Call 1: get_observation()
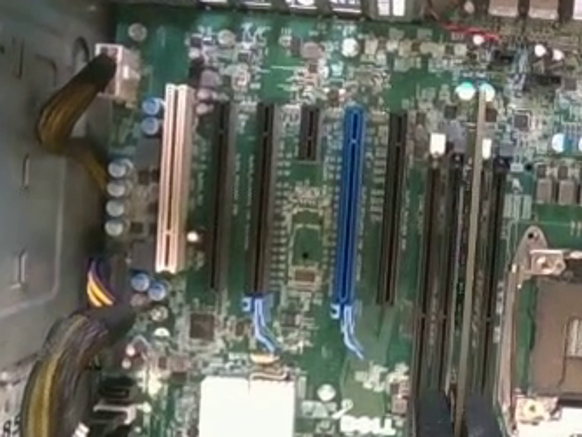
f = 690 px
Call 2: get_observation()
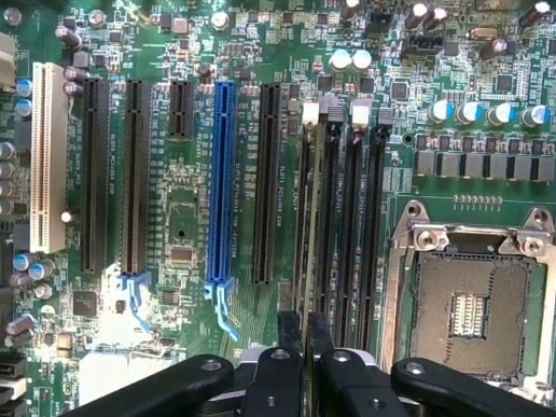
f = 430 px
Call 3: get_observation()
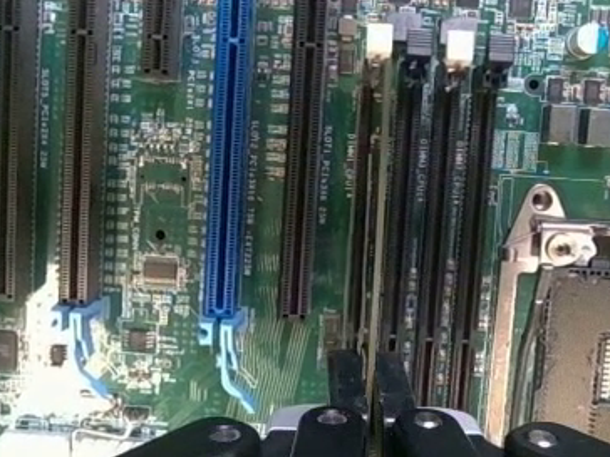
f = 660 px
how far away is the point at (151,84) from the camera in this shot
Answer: Approximately 184 mm
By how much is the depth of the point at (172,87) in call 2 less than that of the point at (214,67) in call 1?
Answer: 144 mm
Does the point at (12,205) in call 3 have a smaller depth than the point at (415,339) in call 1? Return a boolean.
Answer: True
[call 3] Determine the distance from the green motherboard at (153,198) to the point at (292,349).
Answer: Approximately 59 mm
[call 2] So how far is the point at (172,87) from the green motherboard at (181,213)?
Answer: Approximately 58 mm
